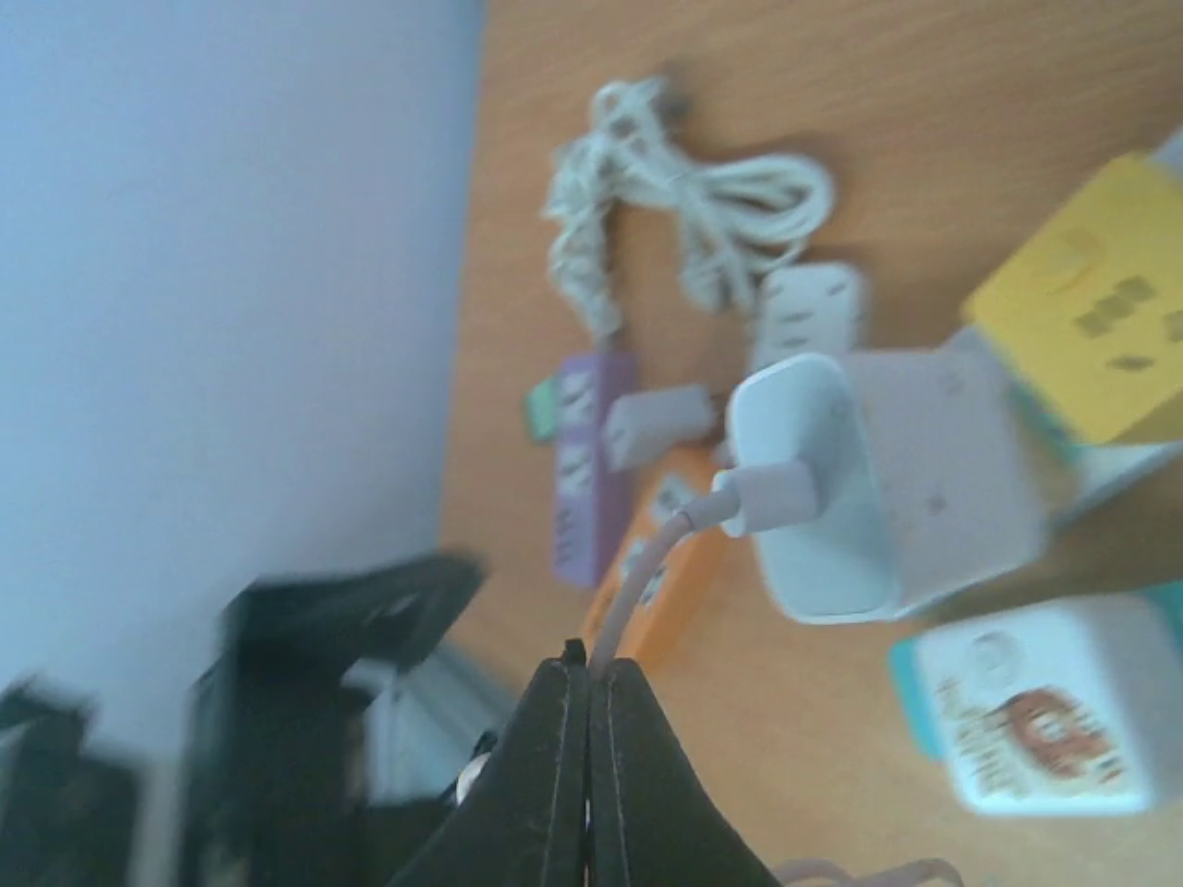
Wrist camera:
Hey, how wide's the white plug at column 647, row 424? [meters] 0.034 meters
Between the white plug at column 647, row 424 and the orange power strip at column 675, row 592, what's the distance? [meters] 0.102 meters
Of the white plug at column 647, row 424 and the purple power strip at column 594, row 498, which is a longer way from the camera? The purple power strip
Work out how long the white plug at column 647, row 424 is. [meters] 0.067 meters
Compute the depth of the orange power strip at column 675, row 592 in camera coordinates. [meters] 0.425 meters
